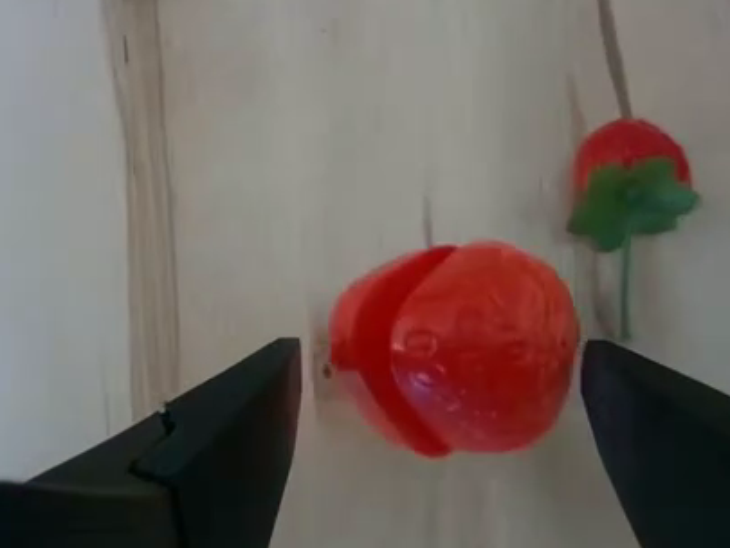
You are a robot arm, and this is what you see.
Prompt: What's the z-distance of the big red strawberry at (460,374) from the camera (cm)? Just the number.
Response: 9.8

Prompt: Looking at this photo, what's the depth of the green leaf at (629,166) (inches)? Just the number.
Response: 4.9

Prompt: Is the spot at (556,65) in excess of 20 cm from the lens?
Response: nope

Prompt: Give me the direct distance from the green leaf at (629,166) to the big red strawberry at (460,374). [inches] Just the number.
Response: 2.6

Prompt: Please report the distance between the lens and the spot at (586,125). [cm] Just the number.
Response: 14.7

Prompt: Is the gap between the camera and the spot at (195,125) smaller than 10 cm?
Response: nope

